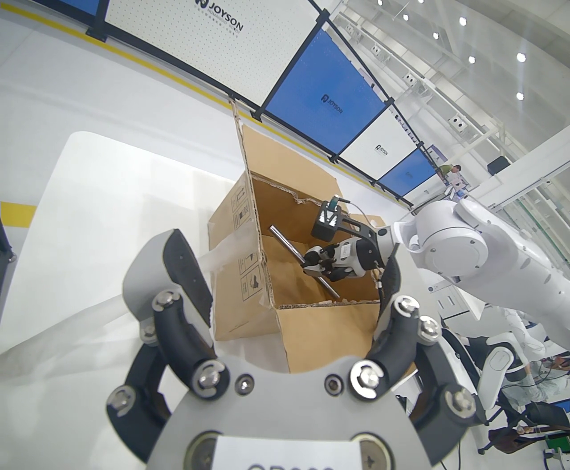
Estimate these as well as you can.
Seen from the camera, the spot at column 472, row 107 lies at a depth of 4.8 m.
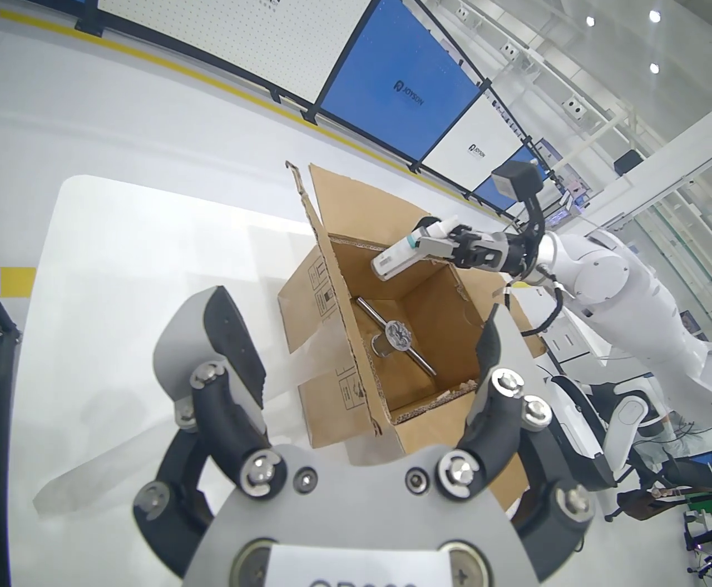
Seen from the camera, the counter seen at column 110, row 233 lies at a depth of 0.3 m.
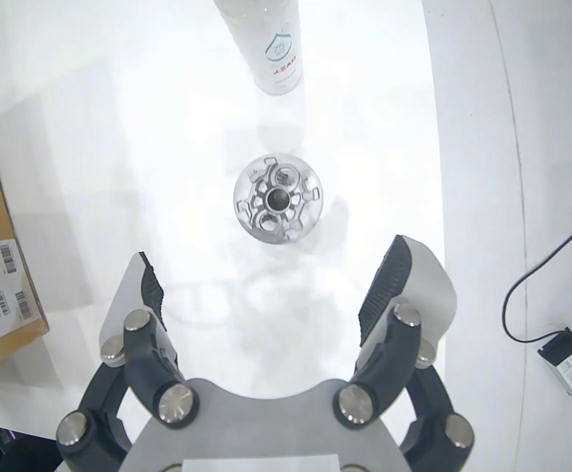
Seen from the camera, the spot at column 441, row 245 lies at a depth of 0.2 m.
